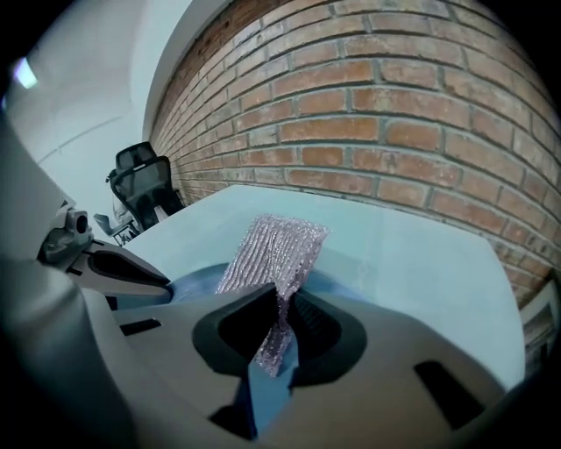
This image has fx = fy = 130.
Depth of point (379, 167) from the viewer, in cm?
22.2 centimeters
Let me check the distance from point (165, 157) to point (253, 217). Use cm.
117.1 centimeters
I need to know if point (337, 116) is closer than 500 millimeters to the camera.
Yes
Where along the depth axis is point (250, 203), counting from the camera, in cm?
33.6 centimeters
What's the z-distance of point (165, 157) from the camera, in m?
0.814 meters
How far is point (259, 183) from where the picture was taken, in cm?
44.3 centimeters
